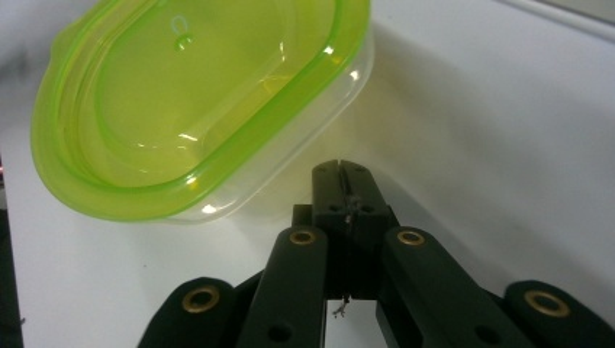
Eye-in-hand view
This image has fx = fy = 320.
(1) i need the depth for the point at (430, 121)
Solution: 11.9 cm
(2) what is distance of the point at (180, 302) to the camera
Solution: 5.7 cm
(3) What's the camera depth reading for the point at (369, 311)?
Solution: 8.3 cm
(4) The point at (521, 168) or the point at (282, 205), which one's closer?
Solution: the point at (521, 168)
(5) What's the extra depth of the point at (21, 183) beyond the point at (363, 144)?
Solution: 6.9 cm
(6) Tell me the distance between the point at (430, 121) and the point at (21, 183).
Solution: 23.6 cm
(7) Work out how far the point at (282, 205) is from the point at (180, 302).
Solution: 7.0 cm
